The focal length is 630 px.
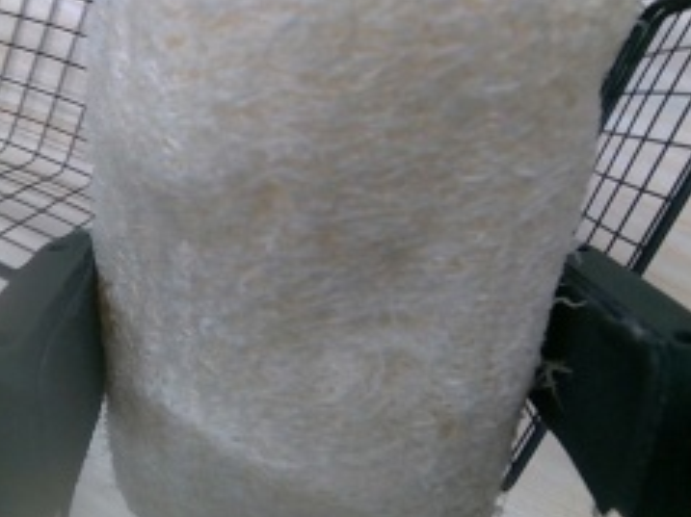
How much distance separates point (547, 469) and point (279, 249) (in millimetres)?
230

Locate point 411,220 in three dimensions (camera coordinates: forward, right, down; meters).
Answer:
(0.064, 0.006, -0.004)

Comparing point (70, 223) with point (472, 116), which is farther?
point (70, 223)

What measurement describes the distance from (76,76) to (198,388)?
203 mm

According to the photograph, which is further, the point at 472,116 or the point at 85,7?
the point at 85,7

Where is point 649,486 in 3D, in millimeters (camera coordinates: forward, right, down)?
(77, 34, 26)

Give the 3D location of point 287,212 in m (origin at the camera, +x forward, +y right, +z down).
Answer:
(0.061, -0.006, -0.005)

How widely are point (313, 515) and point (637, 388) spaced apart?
0.040 metres

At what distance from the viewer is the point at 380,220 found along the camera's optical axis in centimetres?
6.3

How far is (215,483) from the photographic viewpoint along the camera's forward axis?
0.076 meters

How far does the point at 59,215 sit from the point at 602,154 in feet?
0.684

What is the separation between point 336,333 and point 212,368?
0.015 metres

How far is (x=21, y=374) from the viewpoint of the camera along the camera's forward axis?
0.061 metres

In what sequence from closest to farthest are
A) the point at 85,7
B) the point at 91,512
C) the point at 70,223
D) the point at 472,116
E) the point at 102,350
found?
1. the point at 472,116
2. the point at 102,350
3. the point at 85,7
4. the point at 70,223
5. the point at 91,512

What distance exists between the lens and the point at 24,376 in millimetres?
62

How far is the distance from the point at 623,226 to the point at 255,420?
0.192 m

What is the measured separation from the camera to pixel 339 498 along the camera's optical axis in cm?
7.6

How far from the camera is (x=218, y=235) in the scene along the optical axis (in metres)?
0.063

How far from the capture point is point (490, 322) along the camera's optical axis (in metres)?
0.071

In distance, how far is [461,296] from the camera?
6.9 centimetres

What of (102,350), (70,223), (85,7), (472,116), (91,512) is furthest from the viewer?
(91,512)

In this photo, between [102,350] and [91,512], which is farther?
[91,512]

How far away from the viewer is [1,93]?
0.235 m
